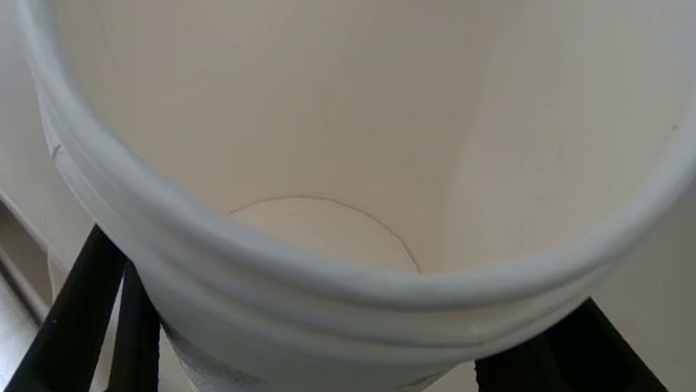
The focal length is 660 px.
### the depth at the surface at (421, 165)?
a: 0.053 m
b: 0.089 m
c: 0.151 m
c

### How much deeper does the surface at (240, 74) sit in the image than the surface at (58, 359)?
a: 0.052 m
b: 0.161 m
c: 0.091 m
a

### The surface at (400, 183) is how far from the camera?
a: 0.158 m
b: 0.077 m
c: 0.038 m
a

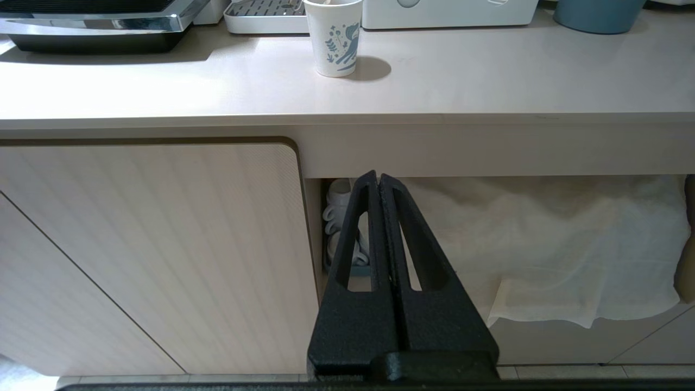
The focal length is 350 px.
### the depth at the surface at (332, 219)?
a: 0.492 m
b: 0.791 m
b

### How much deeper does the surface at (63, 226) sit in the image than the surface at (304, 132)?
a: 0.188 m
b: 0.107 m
b

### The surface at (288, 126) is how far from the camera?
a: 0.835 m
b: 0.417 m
b

